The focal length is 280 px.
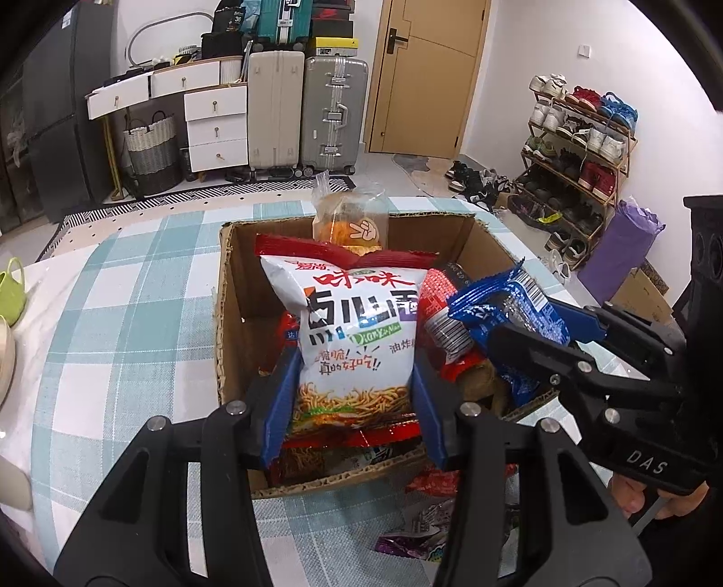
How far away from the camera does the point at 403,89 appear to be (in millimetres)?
2224

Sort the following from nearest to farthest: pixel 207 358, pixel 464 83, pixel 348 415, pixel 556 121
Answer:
pixel 348 415, pixel 207 358, pixel 556 121, pixel 464 83

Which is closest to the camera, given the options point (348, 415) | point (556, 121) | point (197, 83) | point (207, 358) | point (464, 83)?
point (348, 415)

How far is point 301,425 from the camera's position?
0.369ft

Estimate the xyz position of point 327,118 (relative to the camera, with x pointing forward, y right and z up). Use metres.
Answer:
(1.718, -0.243, 1.247)

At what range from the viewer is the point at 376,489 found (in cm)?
18.9

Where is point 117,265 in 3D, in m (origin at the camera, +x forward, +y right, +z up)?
(0.315, -0.385, 0.040)

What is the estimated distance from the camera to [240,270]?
231 millimetres

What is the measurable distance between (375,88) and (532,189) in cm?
174.3

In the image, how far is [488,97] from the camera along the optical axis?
244.8 cm

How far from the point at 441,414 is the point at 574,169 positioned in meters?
2.660

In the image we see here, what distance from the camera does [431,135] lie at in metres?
2.713

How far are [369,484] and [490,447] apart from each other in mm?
174

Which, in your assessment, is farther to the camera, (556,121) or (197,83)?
(556,121)

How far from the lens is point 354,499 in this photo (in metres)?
0.179

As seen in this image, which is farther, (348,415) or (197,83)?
(197,83)

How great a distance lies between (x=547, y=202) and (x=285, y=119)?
2.250 metres

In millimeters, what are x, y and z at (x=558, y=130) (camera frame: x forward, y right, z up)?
(1614, 1678, 1345)

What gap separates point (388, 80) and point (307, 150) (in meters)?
1.208

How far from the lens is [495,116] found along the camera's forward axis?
97.13 inches

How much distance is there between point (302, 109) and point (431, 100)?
1581 millimetres

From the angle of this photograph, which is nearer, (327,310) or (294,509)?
(327,310)

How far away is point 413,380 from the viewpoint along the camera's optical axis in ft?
0.378
